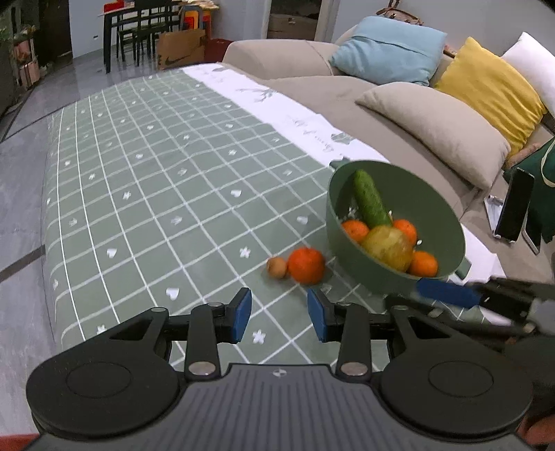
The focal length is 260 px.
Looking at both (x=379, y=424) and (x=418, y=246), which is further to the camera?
(x=418, y=246)

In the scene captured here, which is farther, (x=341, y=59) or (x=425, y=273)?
(x=341, y=59)

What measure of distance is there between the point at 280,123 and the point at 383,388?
1.836 feet

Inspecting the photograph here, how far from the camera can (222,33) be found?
2061 mm

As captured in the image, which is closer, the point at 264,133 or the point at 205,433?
the point at 205,433

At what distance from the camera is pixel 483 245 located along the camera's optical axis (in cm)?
38.8

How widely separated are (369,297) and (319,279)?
7.3cm

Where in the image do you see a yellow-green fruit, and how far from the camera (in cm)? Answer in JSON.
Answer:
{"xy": [388, 248], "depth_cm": 24.6}

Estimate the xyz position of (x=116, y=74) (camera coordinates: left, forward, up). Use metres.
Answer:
(1.713, 1.938, 1.658)

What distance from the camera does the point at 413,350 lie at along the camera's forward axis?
0.063m

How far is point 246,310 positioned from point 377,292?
0.213 metres

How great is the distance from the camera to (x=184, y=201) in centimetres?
35.5

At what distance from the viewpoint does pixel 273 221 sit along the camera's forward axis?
13.81 inches

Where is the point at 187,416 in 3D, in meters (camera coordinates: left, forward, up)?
(0.020, 0.042, -0.040)

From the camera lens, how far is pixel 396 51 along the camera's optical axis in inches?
31.04

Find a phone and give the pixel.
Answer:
[517, 205]

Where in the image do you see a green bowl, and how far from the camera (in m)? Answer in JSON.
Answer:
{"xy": [416, 187], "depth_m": 0.345}

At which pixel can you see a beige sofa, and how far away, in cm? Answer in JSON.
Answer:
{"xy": [347, 90], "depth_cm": 74.0}

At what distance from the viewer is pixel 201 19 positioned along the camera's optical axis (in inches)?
73.90

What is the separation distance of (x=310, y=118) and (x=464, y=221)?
0.426m

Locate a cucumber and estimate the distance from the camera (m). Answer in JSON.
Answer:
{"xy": [369, 200], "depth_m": 0.323}

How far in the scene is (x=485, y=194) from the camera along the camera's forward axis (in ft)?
1.641

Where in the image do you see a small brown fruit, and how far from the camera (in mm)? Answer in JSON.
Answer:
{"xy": [276, 267], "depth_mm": 287}
